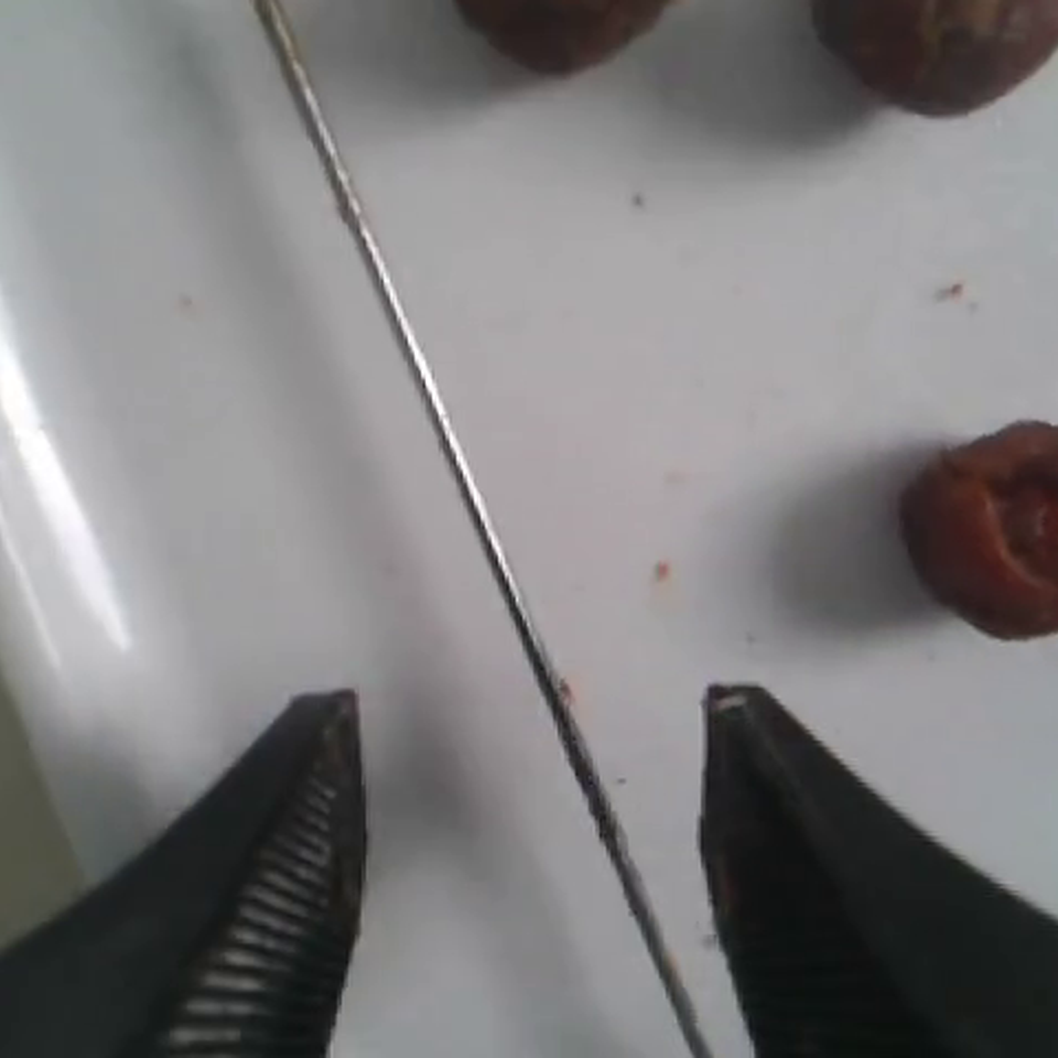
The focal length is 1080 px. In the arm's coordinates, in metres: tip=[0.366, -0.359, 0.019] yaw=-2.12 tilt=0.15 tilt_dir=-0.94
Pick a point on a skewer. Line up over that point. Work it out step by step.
Skewer: pixel (583, 770)
Going straight down, the gripper lands at: (518, 669)
Error right in the picture ≈ 0.008 m
Error up in the picture ≈ -0.014 m
Picture right, in the arm's axes = (cos(yaw), sin(yaw)) = (cos(-2.12), sin(-2.12)) = (-0.522, -0.853)
Picture up, in the arm's axes = (-sin(yaw), cos(yaw)) = (0.853, -0.522)
Move = error right * picture right + error up * picture up = 0.008 * (-0.522, -0.853) + (-0.014) * (0.853, -0.522) = (-0.016, 0.000) m
New position = tip + move = (0.366, -0.359) + (-0.016, 0.000) = (0.350, -0.359) m
Length of the move = sqrt((-0.016)^2 + 0.000^2) = 0.016 m
Lined up before moving (within 0.02 m)? 0.016 < 0.02, so yes
